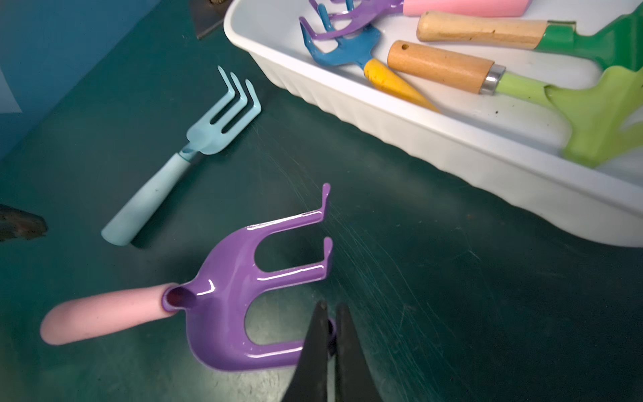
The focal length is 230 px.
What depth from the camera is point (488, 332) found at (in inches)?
5.14

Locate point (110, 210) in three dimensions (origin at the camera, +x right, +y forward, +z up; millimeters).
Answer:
(-256, 274, -19)

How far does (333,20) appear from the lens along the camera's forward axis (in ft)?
0.847

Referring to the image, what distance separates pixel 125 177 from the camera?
0.289 metres

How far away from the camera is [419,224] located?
0.163 m

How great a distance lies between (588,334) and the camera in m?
0.119

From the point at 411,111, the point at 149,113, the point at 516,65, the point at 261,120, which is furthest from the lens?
the point at 149,113

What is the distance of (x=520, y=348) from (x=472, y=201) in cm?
8.2

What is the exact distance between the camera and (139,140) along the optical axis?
31.2 cm

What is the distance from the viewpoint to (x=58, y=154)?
368mm

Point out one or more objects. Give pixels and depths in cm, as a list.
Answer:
- rake (226, 289): 13.9 cm
- box (417, 139): 14.3 cm

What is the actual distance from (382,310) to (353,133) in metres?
0.138

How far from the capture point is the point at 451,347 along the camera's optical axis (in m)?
0.133

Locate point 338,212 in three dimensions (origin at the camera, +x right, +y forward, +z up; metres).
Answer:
(0.015, 0.185, -0.014)

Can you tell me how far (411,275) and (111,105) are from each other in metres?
0.506

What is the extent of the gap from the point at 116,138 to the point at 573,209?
48.5cm

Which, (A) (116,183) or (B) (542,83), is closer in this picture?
(B) (542,83)

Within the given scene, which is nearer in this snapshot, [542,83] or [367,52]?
[542,83]
